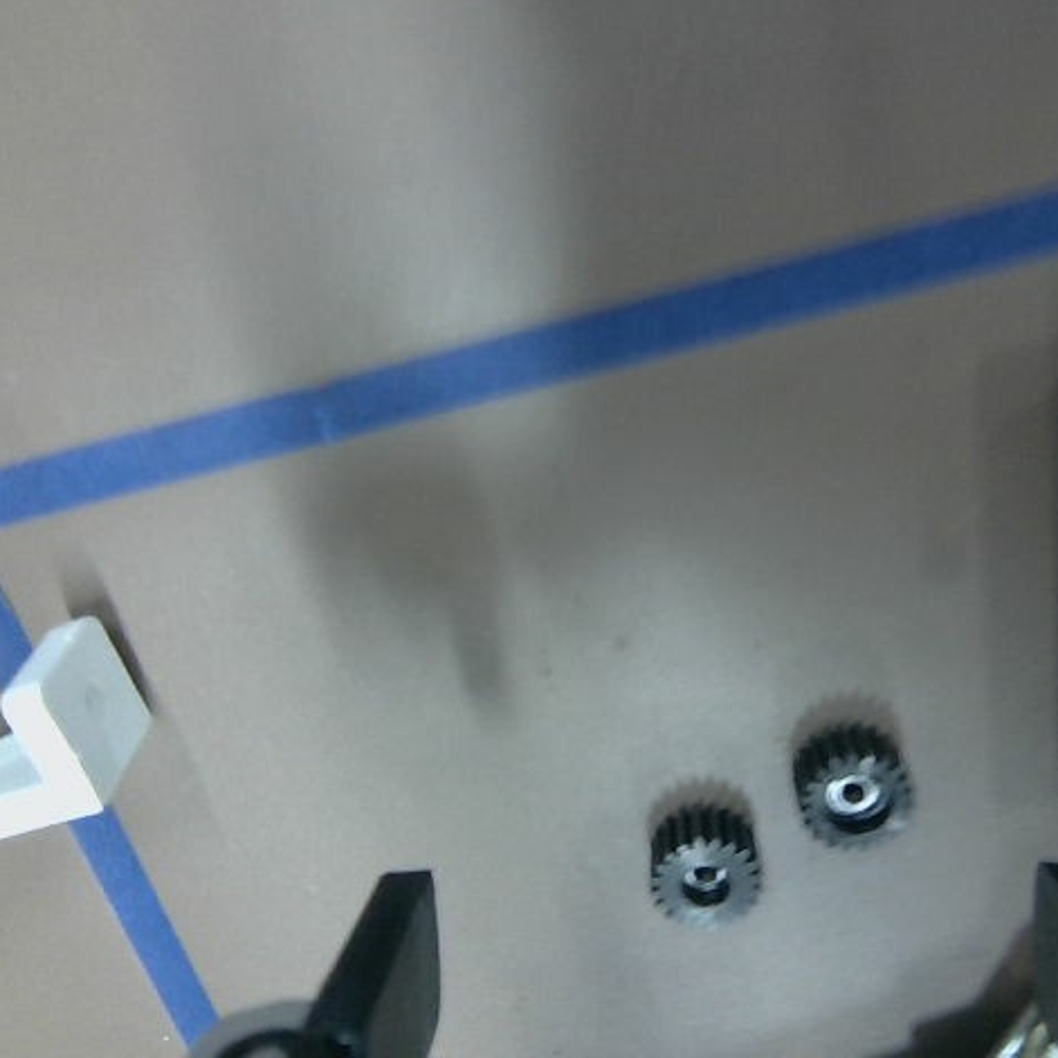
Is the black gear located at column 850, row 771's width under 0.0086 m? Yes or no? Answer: no
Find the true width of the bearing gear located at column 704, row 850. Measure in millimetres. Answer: 21 mm
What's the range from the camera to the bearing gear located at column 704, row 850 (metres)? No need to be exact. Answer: 0.20 m
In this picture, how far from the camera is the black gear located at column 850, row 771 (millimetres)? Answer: 190 mm
